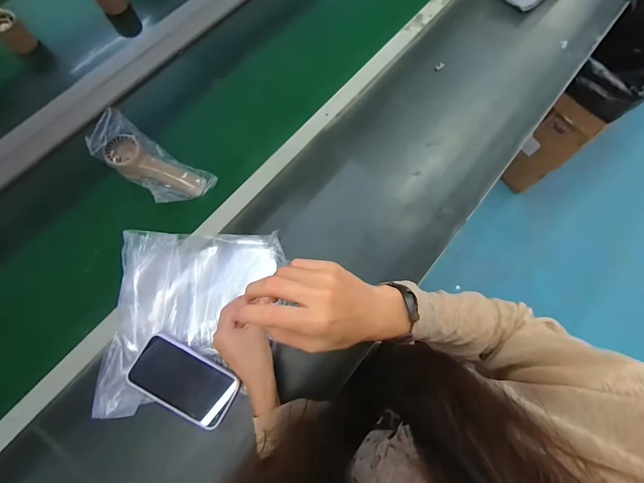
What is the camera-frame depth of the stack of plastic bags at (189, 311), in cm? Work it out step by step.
Edge pixels: (275, 233), (94, 418)
Real span parallel to the image plane ≈ 38.4 cm
Span in pixels = sqrt((275 - 94)^2 + (418 - 233)^2) = 259 px
Focal length ≈ 320 px
Distance = focal length * real span / span in pixels = 320 * 38.4 / 259 = 47.4 cm
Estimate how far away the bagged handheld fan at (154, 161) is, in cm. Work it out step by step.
Edge pixels: (94, 126), (198, 197)
Real span parallel to the image plane ≈ 21.1 cm
Span in pixels = sqrt((198 - 94)^2 + (197 - 126)^2) = 126 px
Distance = focal length * real span / span in pixels = 320 * 21.1 / 126 = 53.6 cm
